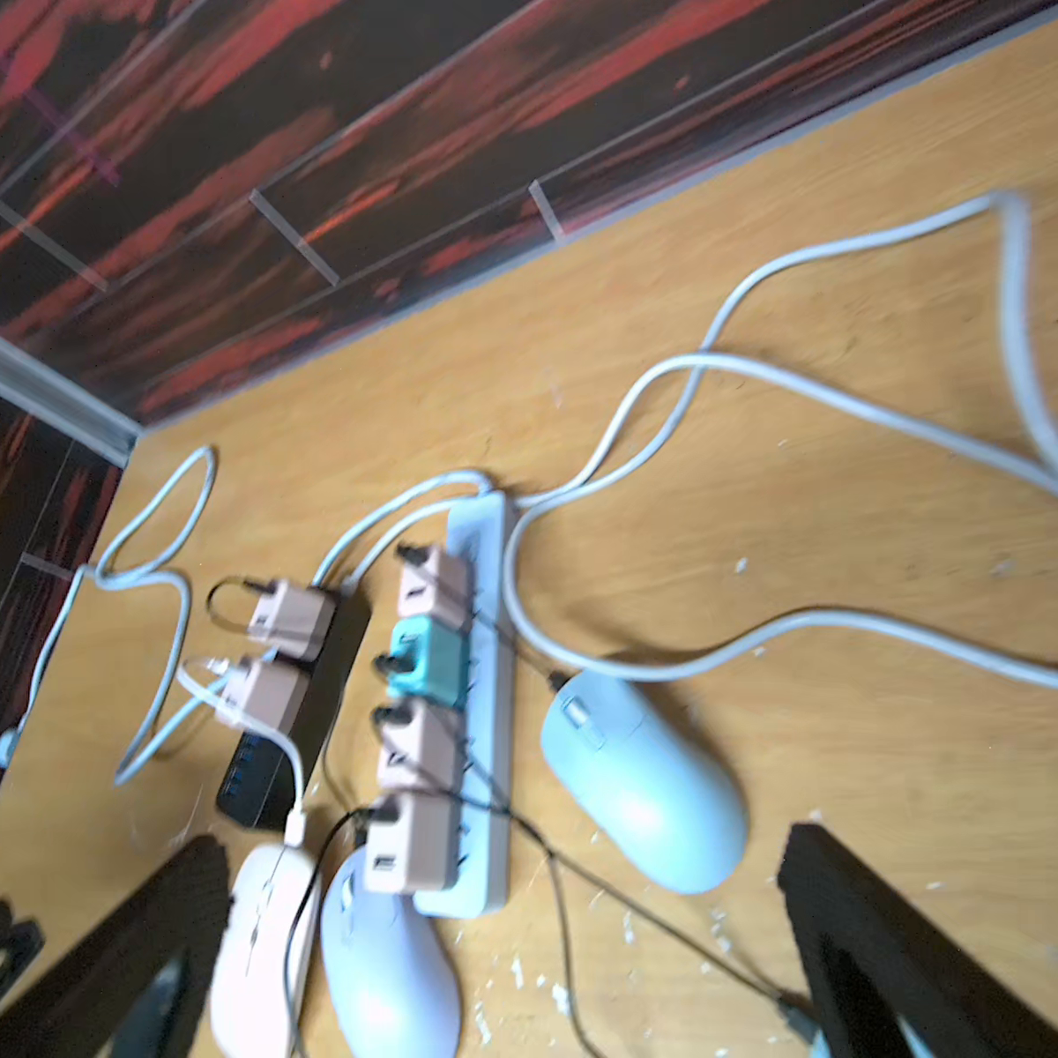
camera range to the blue mouse at (649, 784) ... 27.0 centimeters.
the blue mouse at (649, 784) grip opening ... 5.5 centimeters.
sensor-to-teal charger distance ... 31.9 centimeters.
